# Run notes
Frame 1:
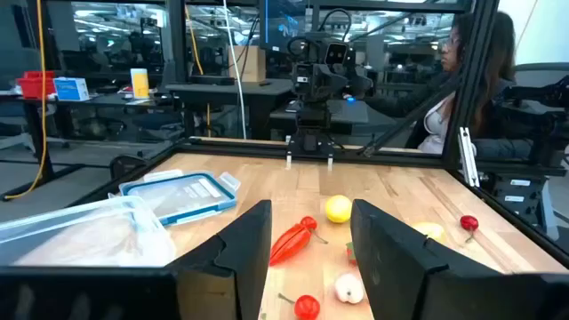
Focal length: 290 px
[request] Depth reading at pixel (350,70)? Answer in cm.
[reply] approximately 59.4 centimeters
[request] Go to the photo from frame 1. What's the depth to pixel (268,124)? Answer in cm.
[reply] approximately 110.9 centimeters
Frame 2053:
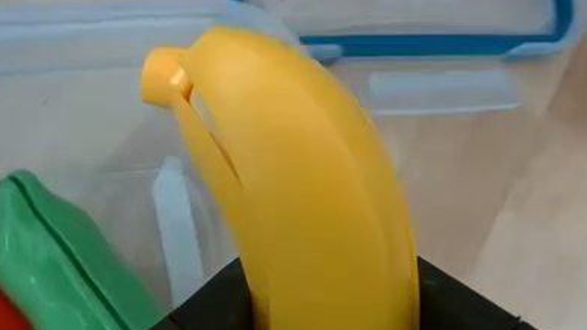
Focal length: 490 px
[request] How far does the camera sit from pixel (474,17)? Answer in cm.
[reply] approximately 22.2 centimeters
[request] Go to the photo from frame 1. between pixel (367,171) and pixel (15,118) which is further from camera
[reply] pixel (15,118)
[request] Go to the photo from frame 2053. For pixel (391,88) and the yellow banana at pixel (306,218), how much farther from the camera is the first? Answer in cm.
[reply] approximately 13.8 centimeters
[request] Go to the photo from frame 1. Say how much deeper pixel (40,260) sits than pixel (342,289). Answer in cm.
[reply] approximately 4.6 centimeters
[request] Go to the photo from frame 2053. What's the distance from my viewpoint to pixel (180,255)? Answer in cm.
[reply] approximately 16.9 centimeters
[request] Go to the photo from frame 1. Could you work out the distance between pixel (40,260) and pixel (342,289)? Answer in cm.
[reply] approximately 37.0 centimeters
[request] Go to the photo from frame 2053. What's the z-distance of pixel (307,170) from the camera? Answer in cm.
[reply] approximately 7.1 centimeters
